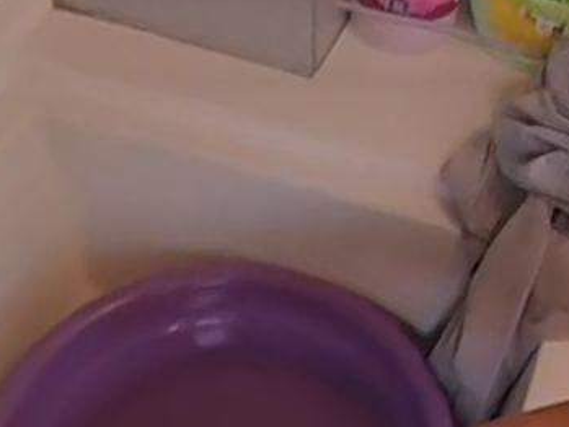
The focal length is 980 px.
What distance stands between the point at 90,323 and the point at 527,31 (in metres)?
0.43

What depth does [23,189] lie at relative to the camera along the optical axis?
83.5 cm

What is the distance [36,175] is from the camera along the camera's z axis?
0.83 meters

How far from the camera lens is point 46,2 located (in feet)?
2.90

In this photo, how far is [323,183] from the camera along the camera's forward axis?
30.72 inches

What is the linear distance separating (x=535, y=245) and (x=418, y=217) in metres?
0.10

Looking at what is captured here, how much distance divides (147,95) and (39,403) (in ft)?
0.87

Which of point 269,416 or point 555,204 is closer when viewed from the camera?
point 555,204

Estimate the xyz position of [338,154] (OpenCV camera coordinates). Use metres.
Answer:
(0.043, -0.048, 0.791)

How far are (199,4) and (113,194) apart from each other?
0.17 m

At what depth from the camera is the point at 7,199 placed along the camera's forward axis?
0.84m

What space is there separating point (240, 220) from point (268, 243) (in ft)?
0.10

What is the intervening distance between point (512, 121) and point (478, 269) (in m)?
0.11

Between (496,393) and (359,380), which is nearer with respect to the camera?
(496,393)

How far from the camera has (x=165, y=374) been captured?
82.7cm

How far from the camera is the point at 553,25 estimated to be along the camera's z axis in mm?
798

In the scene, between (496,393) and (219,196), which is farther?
(219,196)

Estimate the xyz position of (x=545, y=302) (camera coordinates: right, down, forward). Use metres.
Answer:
(0.191, 0.066, 0.709)

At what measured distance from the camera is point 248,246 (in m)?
0.83

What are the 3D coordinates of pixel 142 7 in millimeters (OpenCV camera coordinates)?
(-120, -177, 858)

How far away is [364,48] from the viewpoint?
33.34 inches
